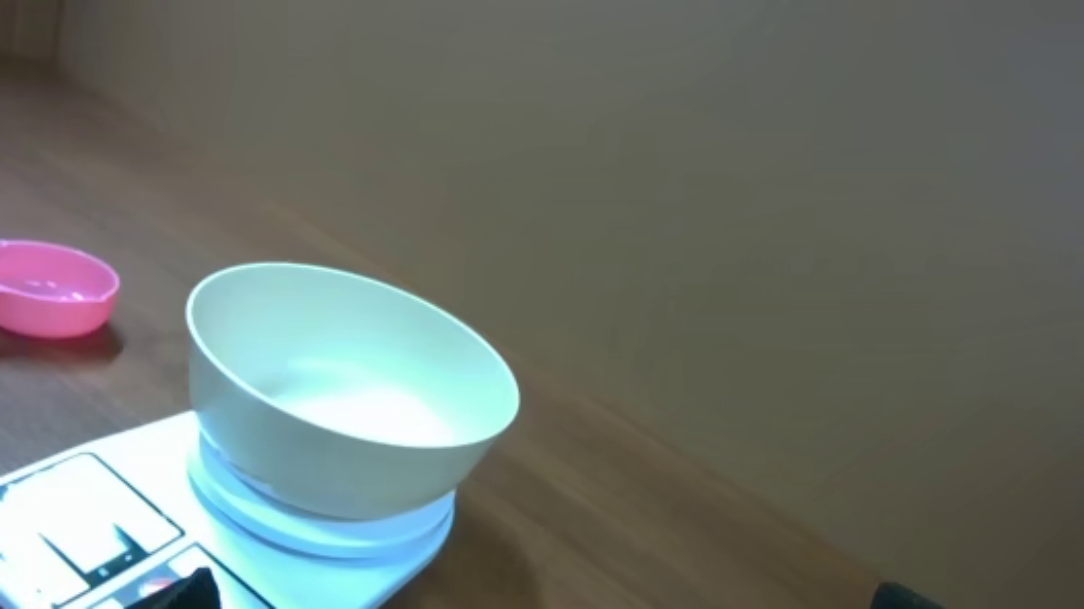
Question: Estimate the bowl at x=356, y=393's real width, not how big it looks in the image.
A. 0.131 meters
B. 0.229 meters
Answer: A. 0.131 meters

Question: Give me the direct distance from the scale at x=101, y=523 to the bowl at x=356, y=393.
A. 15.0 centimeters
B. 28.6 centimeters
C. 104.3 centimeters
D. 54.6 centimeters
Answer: A. 15.0 centimeters

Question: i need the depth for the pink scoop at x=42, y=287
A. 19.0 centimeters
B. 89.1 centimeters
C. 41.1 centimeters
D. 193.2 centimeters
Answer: C. 41.1 centimeters

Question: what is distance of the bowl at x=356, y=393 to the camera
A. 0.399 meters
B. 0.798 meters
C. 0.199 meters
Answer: A. 0.399 meters

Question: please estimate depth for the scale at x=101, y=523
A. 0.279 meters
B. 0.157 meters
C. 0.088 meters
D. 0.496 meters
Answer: A. 0.279 meters

